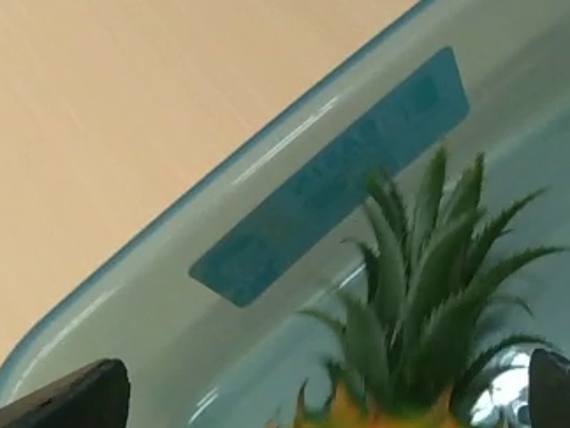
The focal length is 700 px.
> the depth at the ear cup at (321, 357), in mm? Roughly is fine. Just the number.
Not in the image
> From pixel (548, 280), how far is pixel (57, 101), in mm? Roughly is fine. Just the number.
267
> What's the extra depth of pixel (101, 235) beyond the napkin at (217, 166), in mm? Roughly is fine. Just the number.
Not visible
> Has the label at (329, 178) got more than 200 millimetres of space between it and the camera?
Yes
